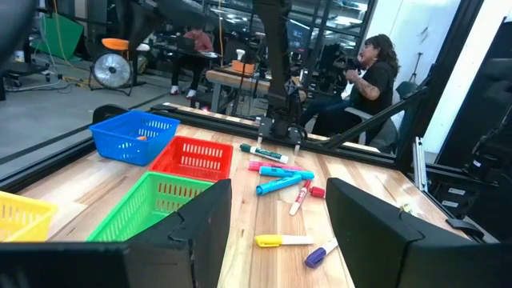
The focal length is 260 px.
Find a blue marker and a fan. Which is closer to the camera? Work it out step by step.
Blue marker: pixel (282, 183), depth ≈ 49.7 cm
Fan: pixel (110, 67), depth ≈ 349.5 cm
Comparison: 49.7 < 349.5
Answer: blue marker
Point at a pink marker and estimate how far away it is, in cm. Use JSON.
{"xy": [254, 164], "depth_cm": 56.3}
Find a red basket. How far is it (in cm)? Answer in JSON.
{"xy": [193, 158], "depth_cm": 51.0}
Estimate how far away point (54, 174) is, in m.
0.401
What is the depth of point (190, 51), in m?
3.426
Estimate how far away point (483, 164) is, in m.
0.726
